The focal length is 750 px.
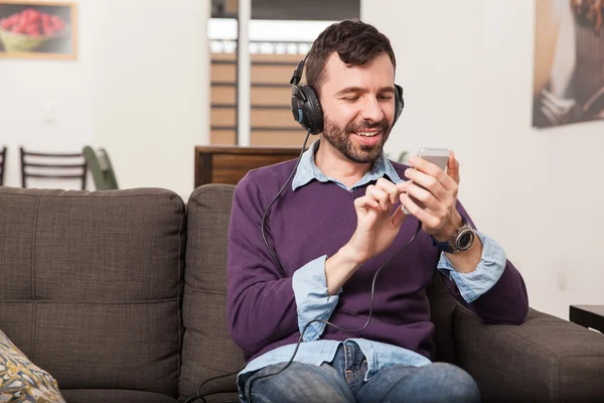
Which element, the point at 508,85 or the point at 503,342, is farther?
the point at 508,85

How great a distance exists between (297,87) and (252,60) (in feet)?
18.5

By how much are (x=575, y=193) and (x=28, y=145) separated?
4.63 m

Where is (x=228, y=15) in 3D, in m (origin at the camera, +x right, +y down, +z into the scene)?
(-0.61, -1.54, 6.24)

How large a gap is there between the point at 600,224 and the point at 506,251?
114cm

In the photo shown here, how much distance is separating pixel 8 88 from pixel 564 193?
473 centimetres

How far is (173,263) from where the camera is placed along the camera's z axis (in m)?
1.62

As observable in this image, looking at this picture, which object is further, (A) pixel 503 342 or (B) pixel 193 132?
(B) pixel 193 132

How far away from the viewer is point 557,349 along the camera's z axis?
121 cm

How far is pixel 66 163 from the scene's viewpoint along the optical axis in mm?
6312

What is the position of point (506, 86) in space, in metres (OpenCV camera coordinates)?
(1.11, -0.62, 4.06)

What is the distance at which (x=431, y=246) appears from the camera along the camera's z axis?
142 cm

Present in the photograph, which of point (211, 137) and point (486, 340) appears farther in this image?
point (211, 137)

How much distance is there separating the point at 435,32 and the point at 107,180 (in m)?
2.41

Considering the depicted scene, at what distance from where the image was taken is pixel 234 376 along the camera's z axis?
5.08ft

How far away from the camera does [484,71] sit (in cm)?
448

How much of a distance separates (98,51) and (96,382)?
16.7 feet

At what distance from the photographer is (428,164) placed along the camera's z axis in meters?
1.13

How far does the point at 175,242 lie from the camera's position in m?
1.62

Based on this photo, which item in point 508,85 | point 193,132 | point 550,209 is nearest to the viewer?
point 550,209

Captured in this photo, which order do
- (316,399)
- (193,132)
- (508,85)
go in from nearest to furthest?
(316,399)
(508,85)
(193,132)

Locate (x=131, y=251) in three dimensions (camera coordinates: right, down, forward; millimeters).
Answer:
(-360, 105, 1583)

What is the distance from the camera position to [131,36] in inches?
236
